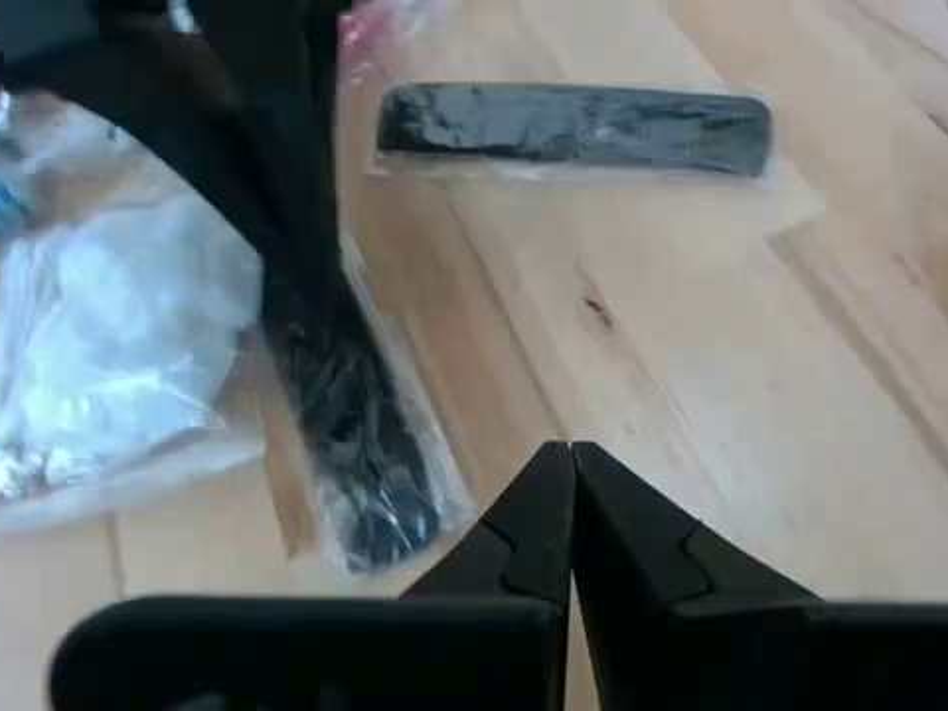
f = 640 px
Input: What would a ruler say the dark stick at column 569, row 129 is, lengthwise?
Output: roughly 13 cm
